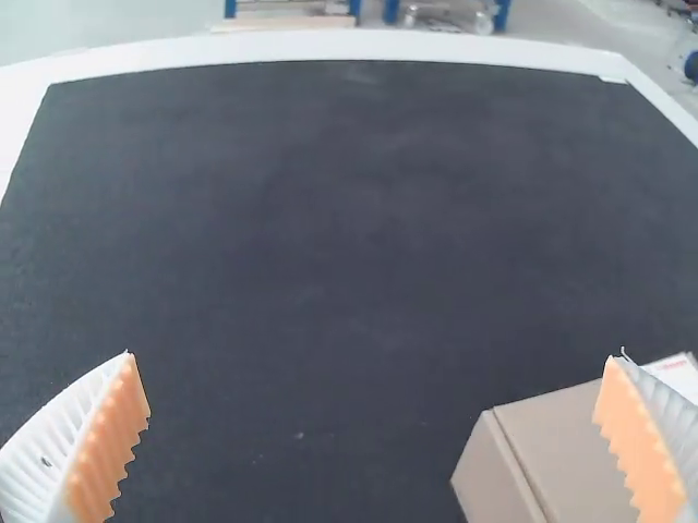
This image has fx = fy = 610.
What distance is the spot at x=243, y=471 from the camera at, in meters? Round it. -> About 0.37 m.
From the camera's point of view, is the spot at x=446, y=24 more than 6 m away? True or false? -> false
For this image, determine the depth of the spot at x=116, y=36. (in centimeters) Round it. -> Around 264 cm.
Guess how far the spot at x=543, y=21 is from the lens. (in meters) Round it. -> 3.29 m from the camera.
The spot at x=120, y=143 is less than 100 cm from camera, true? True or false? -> true
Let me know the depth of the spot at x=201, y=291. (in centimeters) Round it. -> Maybe 48 cm.
